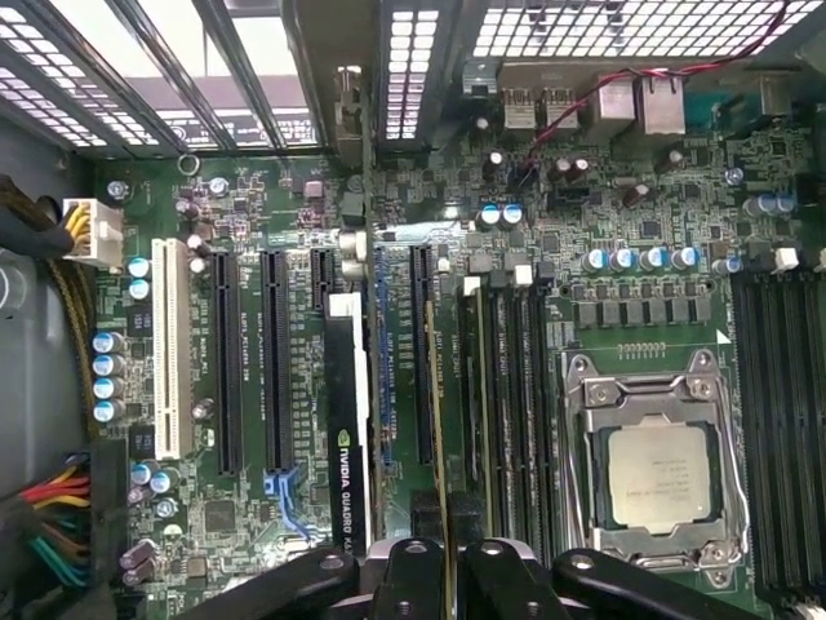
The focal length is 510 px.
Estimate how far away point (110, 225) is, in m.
0.201
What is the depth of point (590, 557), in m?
0.109
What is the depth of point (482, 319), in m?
0.216
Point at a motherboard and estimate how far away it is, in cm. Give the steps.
Location: (537, 380)
Endpoints: (99, 374), (737, 372)
Apparent span = sqrt((737 - 99)^2 + (374 - 372)^2) = 638 px
Real span ≈ 27.0 cm
Distance from the camera = focal length * real span / apparent span = 510 * 27.0 / 638 = 21.6 cm
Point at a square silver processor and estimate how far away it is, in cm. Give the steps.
Location: (652, 490)
Endpoints: (560, 475), (736, 467)
Apparent span = sqrt((736 - 560)^2 + (475 - 467)^2) = 176 px
Real span ≈ 7.9 cm
Distance from the camera = focal length * real span / apparent span = 510 * 7.9 / 176 = 22.9 cm
